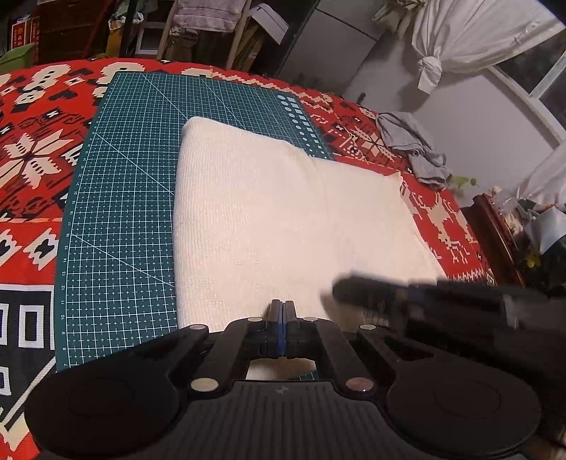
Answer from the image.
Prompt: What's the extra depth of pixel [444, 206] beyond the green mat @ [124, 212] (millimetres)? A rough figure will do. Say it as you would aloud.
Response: Two hundred fifty-nine millimetres

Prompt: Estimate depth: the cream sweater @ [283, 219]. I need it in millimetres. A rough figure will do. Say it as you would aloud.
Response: Two hundred seven millimetres

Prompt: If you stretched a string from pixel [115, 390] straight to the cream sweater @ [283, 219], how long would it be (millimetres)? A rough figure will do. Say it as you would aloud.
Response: One hundred seventy-two millimetres

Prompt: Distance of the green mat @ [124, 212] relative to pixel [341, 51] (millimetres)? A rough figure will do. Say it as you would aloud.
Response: One thousand seven hundred eighteen millimetres

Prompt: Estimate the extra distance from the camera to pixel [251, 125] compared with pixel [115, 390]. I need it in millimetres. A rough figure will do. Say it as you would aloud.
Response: Two hundred fifty-two millimetres

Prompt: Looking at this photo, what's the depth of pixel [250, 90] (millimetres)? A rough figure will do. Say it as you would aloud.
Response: Three hundred fifty-six millimetres

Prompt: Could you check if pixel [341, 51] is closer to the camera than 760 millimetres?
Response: No

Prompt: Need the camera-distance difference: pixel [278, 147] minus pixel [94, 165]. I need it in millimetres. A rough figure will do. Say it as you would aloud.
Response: Sixty millimetres

